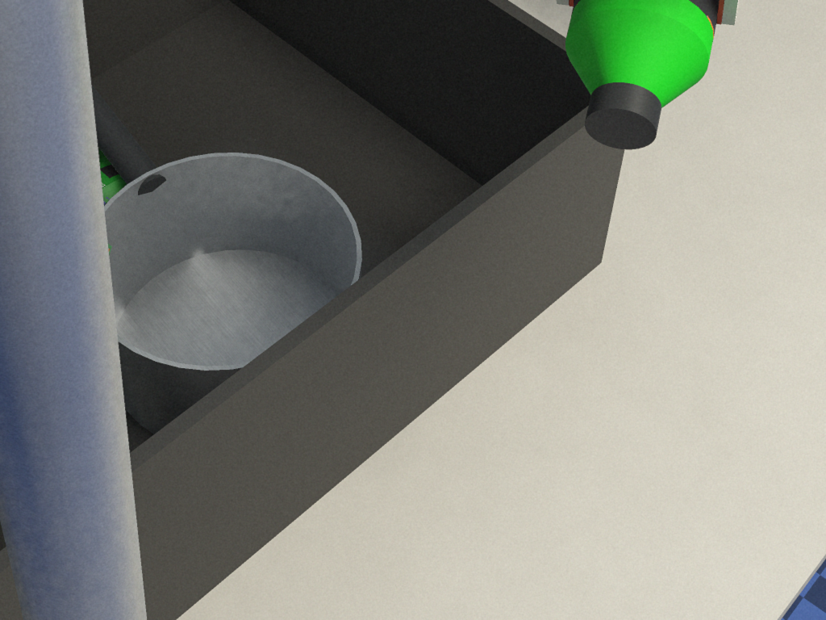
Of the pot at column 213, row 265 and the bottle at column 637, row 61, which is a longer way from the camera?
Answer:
the pot
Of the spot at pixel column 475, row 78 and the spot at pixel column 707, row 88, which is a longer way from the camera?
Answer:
the spot at pixel column 707, row 88
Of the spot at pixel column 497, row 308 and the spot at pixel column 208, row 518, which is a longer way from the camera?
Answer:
the spot at pixel column 497, row 308
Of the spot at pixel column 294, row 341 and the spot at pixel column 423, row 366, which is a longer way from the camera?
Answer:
the spot at pixel column 423, row 366
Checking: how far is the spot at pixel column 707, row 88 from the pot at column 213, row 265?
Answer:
approximately 413 millimeters
